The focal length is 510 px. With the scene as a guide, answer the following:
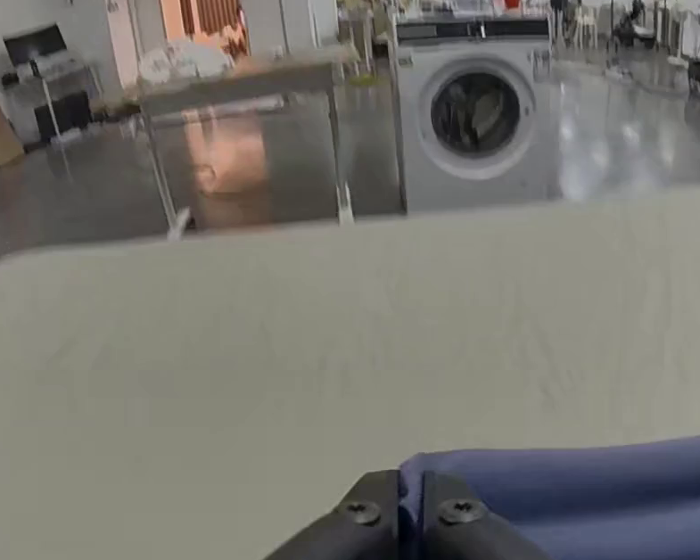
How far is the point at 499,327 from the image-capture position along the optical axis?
0.56 meters

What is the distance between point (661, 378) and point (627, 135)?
3162 mm

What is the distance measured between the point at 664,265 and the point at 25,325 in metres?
0.95

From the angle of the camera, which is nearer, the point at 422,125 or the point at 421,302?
the point at 421,302

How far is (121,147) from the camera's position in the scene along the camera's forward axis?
4196 mm

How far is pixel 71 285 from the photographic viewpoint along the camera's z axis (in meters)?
0.77

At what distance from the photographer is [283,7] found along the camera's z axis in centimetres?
574.1

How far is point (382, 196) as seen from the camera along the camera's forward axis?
7.947 feet

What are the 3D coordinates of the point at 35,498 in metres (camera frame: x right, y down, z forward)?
(-0.317, 0.217, 0.416)

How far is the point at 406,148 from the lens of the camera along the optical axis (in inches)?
72.90

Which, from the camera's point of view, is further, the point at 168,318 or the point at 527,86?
the point at 527,86

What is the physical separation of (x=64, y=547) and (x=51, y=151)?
538.6 centimetres

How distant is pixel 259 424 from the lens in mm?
487

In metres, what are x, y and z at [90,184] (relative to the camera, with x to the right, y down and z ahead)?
(-1.912, -0.673, 3.373)

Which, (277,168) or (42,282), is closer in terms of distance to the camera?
(42,282)

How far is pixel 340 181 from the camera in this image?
2.15 m

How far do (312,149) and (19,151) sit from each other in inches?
136.70

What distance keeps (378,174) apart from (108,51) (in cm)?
456.1

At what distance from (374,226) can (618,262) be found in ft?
1.28

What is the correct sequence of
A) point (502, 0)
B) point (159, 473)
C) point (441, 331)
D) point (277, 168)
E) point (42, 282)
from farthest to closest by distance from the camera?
point (277, 168), point (502, 0), point (42, 282), point (441, 331), point (159, 473)

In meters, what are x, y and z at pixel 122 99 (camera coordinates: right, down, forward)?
(-0.827, -0.630, 1.629)

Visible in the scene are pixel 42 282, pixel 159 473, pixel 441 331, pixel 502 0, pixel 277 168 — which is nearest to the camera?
pixel 159 473

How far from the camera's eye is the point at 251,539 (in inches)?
14.90
